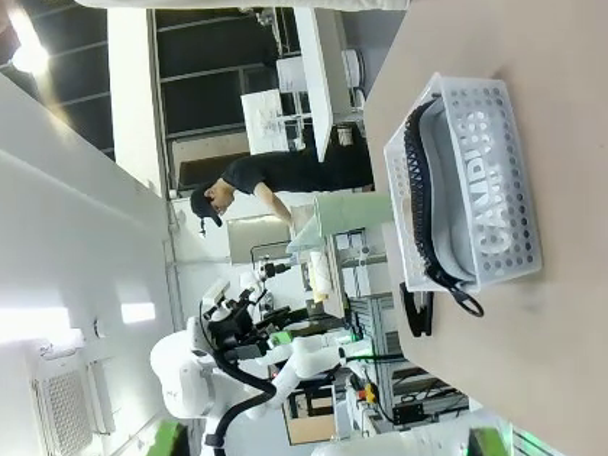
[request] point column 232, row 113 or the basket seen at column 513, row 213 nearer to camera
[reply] the basket seen at column 513, row 213
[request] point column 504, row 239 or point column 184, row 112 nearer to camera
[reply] point column 504, row 239
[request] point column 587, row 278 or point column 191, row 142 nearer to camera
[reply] point column 587, row 278
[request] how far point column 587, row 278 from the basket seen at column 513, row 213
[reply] 10.1 centimeters
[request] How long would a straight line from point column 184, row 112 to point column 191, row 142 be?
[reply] Close to 36.0 centimeters.
